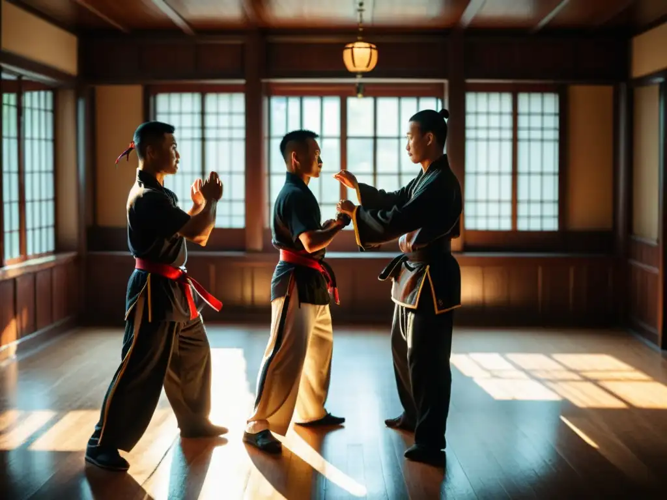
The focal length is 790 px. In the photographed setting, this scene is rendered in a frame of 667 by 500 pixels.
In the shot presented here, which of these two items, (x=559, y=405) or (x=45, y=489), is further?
(x=559, y=405)

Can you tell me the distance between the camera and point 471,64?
673cm

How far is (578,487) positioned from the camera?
3.02m

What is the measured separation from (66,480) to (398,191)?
1910mm

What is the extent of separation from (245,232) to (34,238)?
5.74 ft

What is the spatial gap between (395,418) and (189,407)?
103 centimetres

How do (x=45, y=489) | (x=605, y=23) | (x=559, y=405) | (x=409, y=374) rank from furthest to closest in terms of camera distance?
1. (x=605, y=23)
2. (x=559, y=405)
3. (x=409, y=374)
4. (x=45, y=489)

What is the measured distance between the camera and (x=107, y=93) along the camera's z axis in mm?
6973

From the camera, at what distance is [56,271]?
6250 mm

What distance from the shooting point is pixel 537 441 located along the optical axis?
360 centimetres

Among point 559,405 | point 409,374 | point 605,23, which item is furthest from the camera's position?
point 605,23

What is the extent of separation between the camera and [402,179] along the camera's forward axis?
709 centimetres

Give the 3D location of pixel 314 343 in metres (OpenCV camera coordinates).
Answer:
(-0.09, 0.44, 3.73)

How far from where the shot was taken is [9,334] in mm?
5371

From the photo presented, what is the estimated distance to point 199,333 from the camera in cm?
347

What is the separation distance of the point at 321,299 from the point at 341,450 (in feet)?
2.21

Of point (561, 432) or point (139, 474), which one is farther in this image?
point (561, 432)

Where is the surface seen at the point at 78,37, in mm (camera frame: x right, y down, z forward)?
(-2153, -1796, 6637)

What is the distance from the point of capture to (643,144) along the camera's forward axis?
641 centimetres

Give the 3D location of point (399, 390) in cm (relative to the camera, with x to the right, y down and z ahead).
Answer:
(31, 67, 373)

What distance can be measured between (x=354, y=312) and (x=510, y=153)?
201 cm

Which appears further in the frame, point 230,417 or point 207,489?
point 230,417

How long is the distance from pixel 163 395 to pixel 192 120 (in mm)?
3333
